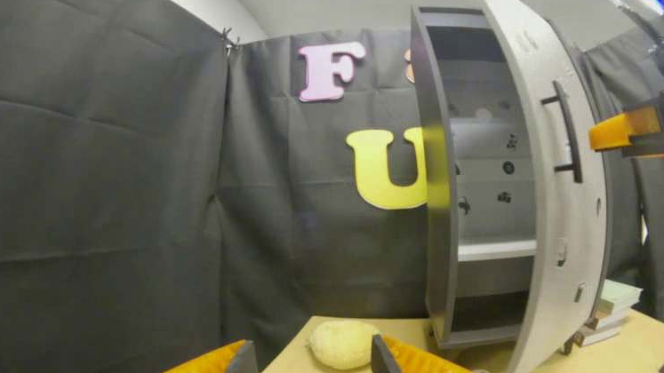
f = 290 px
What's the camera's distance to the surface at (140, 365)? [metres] 0.506 metres.
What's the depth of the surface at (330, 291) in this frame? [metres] 0.895 metres.
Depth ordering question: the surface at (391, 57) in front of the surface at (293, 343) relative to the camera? No.
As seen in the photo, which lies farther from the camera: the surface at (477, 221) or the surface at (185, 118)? The surface at (185, 118).
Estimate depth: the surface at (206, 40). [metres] 0.952 metres.
